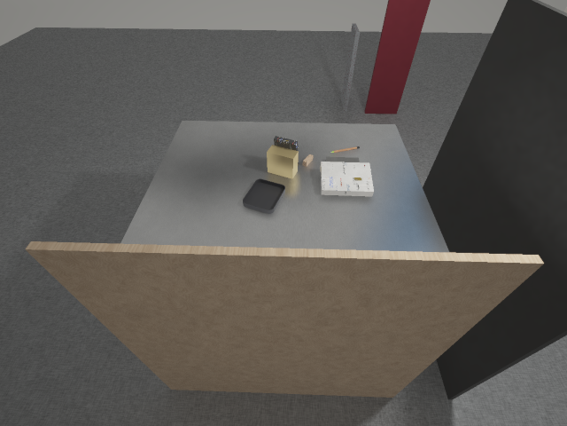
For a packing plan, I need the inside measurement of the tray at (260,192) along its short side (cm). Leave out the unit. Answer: 10.9
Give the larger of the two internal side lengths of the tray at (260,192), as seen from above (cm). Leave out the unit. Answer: 13.0
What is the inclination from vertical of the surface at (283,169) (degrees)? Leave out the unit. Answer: 0
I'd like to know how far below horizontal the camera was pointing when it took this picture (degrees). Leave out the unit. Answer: 47
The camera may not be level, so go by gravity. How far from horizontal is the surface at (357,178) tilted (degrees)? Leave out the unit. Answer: 9
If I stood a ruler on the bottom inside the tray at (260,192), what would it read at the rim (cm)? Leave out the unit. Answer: 1.5
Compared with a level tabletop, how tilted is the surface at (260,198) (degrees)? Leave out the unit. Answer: 0
